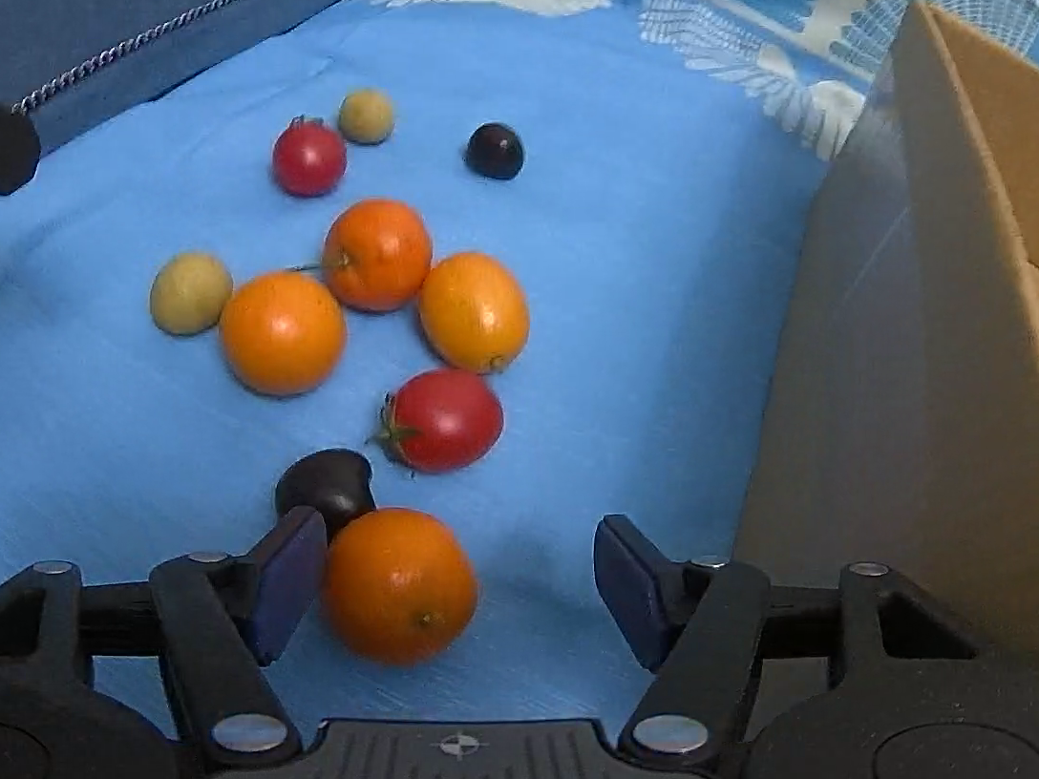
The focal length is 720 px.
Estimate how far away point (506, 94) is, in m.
0.367
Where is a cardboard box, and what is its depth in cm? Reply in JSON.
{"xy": [1002, 410], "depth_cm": 9.7}
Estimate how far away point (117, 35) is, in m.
0.289
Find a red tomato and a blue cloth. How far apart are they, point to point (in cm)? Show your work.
Red tomato: pixel (445, 418), depth ≈ 20.2 cm
Blue cloth: pixel (4, 413), depth ≈ 19.3 cm
Difference across the image ≈ 14.0 cm
Depth difference = 20.2 − 19.3 = 0.9 cm
Straight-line distance = √(difference across the image² + depth difference²) = √(14.0² + 0.9²) = 14.0 cm
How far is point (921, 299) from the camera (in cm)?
15.0
